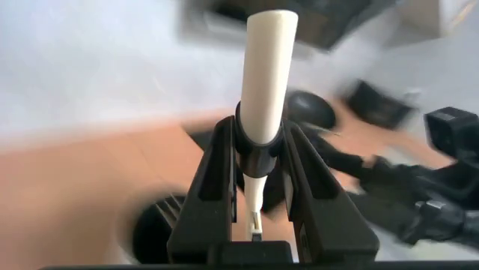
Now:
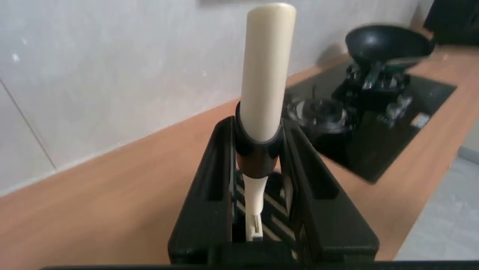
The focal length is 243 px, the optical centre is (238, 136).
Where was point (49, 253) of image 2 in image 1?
out of view
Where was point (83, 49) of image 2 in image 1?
[63, 52]
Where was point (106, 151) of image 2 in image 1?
[50, 144]
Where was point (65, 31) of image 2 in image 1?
[52, 34]
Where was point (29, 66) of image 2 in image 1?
[4, 53]
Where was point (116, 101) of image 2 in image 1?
[76, 102]
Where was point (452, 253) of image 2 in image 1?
out of view
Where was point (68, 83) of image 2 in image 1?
[36, 76]
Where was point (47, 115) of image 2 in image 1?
[2, 98]
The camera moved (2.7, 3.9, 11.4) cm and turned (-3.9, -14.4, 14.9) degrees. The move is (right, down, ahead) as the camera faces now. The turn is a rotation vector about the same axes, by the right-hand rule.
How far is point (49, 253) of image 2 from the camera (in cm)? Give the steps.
In image 1: out of view, so can't triangulate
Depth by eye ≈ 37.7 cm
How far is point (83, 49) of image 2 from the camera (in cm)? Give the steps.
In image 1: (63, 52)
Lens distortion: small
Corrected for the turn = (63, 52) rotated by (3.9, 14.4, -14.9) degrees = (125, 82)
Shift in x = 125 - 83 = 42 px
Pixels from centre = 125 - 238 = -113 px
Depth = (focal length × move right - pixels from centre × move ahead) / shift = (243 × 2.7 - (-113) × 11.4) / 42 = (656.1 - (-1288.2)) / 42 = 1944.3 / 42 = 46.3 cm
